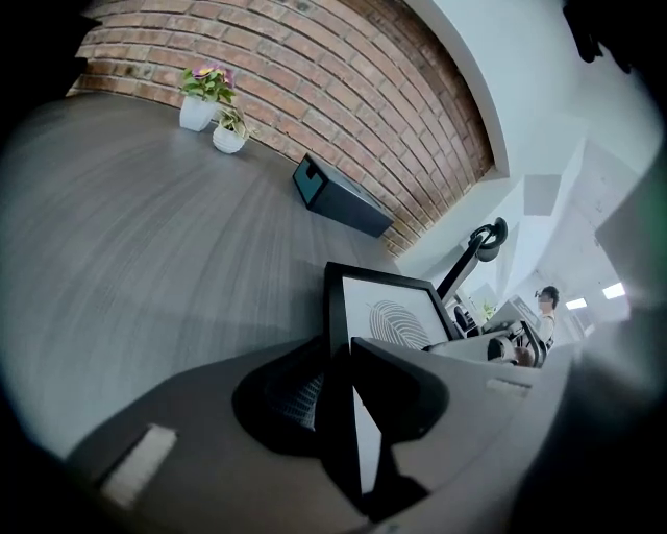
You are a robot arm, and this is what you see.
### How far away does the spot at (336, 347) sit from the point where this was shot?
The camera is 10.9 centimeters from the spot at (336, 347).

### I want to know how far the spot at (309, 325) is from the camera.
Depth: 12.1 centimeters.

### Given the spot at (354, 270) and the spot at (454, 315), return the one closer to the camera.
The spot at (354, 270) is nearer the lens.

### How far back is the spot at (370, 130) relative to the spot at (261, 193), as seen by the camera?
That's about 22.0 centimeters.

